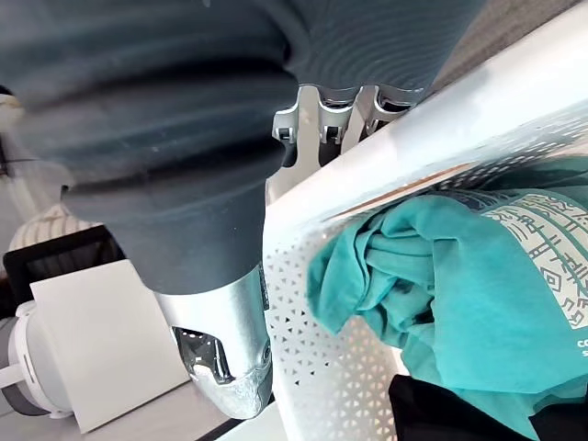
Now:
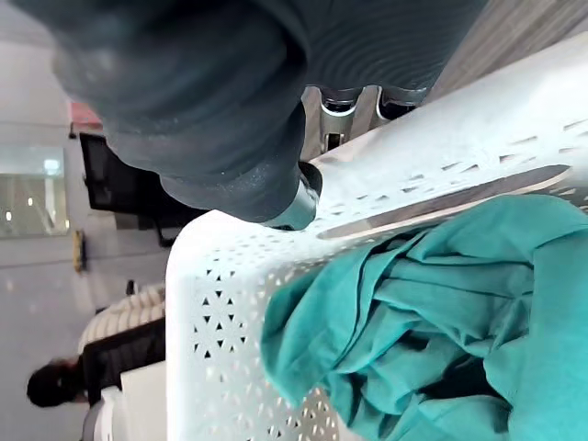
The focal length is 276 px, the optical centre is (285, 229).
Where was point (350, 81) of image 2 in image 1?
on the gripper
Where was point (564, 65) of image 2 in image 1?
moved
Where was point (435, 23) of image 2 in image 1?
on the gripper
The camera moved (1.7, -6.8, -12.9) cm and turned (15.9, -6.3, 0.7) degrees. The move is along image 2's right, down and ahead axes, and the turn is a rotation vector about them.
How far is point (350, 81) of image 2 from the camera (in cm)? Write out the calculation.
Same point in image 1: it moves with the camera, so can't triangulate
Depth: about 6.9 cm
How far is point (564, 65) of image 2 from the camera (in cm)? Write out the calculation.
Same point in image 1: it moved, so can't triangulate
Depth: about 6.8 cm
